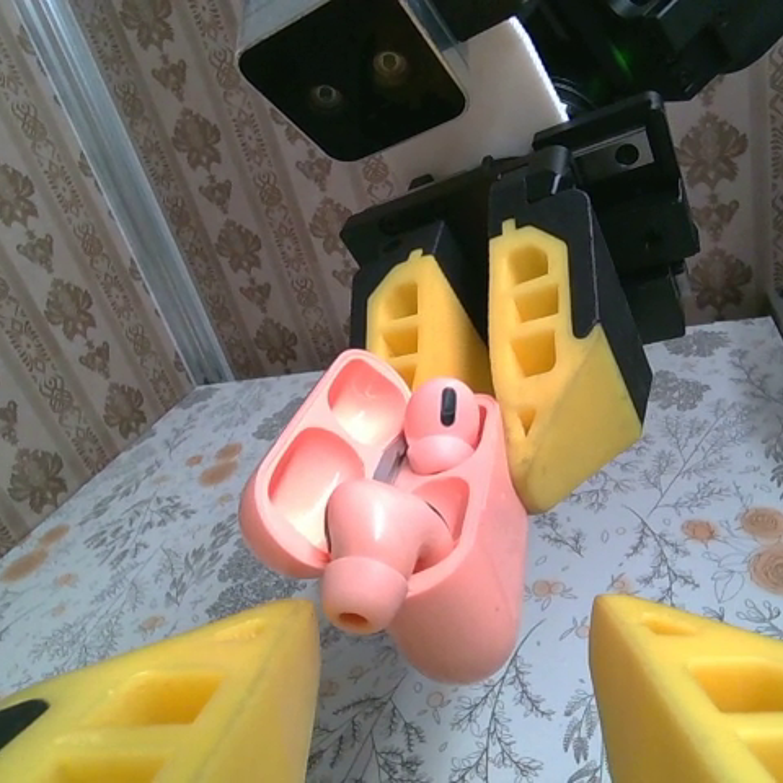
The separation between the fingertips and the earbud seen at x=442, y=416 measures 4.2 cm.
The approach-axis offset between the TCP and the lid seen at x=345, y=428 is 3.9 cm.
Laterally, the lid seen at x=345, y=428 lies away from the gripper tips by 2.1 cm left.
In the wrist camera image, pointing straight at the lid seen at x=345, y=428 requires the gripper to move up.
